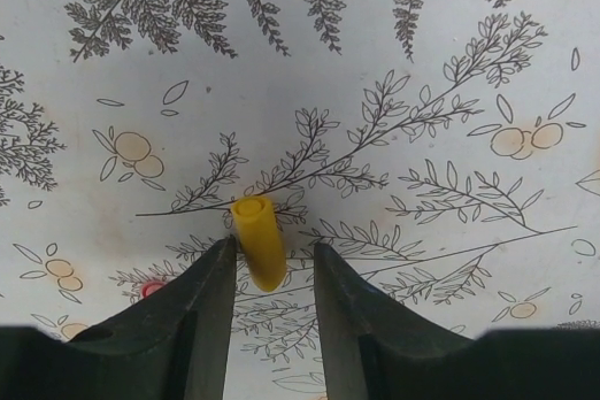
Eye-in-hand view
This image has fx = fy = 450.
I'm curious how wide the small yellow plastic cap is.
About 12 millimetres.

